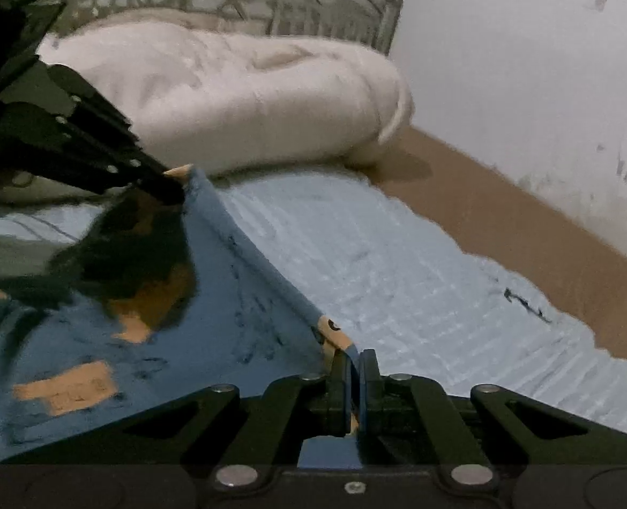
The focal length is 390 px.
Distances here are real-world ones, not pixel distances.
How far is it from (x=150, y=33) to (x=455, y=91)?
1.113m

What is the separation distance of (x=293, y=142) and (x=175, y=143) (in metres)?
0.222

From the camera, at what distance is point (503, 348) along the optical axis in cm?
37.5

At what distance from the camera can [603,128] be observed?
0.942 metres

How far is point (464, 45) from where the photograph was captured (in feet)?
4.320

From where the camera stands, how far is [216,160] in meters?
0.582

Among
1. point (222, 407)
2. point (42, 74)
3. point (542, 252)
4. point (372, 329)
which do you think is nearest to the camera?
point (222, 407)

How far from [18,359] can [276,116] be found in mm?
509

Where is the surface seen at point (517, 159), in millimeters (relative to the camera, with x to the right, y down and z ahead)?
(693, -333, 1227)

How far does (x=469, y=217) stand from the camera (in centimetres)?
84.5

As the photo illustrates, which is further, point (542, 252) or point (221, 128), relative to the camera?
point (542, 252)

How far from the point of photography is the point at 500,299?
1.501ft

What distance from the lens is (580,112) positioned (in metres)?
0.997

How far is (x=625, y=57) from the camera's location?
2.687 feet

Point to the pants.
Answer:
(136, 324)

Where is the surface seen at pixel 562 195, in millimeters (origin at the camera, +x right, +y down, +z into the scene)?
(792, -195, 1103)

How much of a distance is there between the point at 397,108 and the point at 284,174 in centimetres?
31.5

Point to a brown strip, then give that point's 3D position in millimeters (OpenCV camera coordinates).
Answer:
(592, 281), at (588, 55, 705)

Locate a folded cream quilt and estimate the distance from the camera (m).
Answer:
(244, 93), 0.571 m
